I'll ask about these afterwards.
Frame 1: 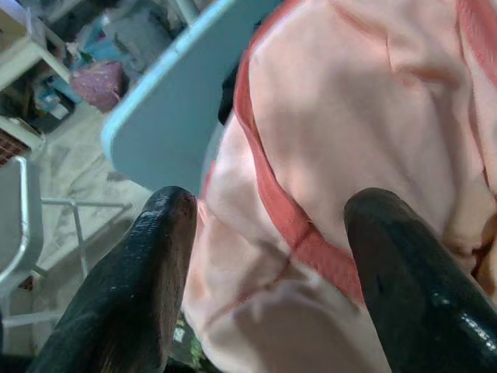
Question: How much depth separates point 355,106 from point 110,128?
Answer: 16.7 centimetres.

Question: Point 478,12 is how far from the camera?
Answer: 10.3 centimetres.

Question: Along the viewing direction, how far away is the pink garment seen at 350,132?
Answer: 11.4 centimetres.

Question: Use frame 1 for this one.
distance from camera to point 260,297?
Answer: 12.7 centimetres.

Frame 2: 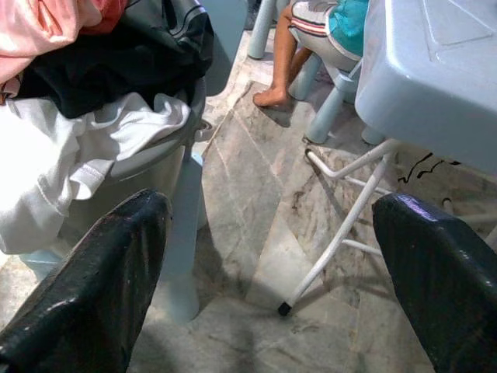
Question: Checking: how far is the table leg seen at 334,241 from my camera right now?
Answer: 77.0 centimetres.

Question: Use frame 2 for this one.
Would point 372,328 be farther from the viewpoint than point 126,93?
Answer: Yes.

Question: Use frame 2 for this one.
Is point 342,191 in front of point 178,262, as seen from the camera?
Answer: No.

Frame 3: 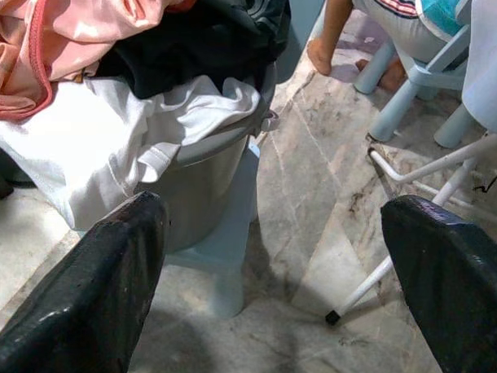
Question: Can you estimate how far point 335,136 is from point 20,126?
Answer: 91.2 centimetres.

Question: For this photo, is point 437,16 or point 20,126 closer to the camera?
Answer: Point 20,126.

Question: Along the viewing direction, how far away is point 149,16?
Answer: 21.1 centimetres.

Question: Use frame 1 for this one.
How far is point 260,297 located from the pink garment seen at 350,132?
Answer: 7.3 centimetres.

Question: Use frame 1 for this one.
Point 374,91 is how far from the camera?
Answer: 11.4 centimetres.

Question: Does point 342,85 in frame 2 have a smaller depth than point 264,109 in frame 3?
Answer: No.

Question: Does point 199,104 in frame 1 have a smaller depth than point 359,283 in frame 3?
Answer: Yes.

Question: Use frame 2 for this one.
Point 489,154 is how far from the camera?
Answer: 18.2 centimetres.

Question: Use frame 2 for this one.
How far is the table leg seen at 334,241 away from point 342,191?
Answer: 29.4 centimetres.

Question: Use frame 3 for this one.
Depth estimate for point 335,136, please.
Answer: 104.5 centimetres.

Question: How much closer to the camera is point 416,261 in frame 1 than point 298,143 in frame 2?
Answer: 103.7 centimetres.

